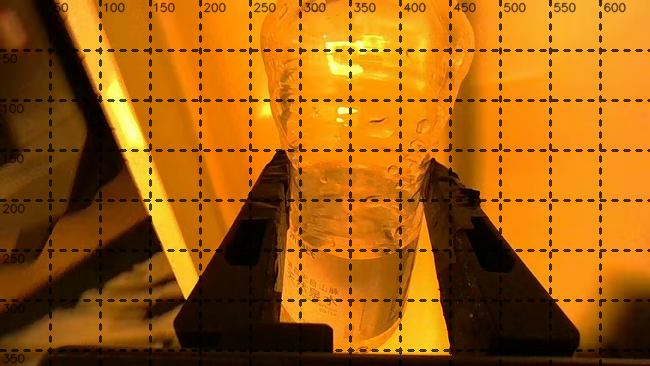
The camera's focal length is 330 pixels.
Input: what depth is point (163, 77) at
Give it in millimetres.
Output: 225 mm.
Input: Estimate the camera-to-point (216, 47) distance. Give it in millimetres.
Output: 265 mm.
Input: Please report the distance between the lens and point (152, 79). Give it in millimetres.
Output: 216 mm.
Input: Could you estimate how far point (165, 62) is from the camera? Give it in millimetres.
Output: 229 mm.
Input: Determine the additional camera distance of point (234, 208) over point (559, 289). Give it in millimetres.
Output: 84 mm.
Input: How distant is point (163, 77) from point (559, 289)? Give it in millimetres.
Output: 303 mm.
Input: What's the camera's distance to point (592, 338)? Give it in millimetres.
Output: 224 mm.
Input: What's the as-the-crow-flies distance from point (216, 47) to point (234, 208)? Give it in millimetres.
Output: 137 mm.
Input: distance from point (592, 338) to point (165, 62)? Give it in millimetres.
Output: 357 mm.
